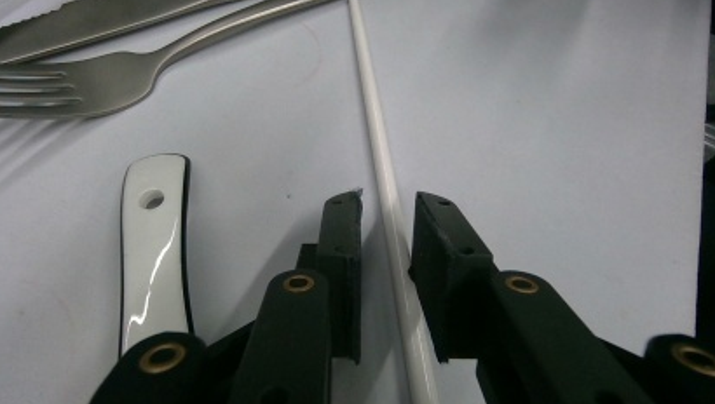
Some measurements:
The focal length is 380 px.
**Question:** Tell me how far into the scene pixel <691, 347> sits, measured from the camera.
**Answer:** 56 mm

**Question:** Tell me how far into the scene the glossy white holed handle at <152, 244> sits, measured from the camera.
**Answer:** 93 mm

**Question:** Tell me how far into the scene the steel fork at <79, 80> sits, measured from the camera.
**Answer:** 119 mm

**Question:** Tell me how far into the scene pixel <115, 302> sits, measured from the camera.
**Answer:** 98 mm

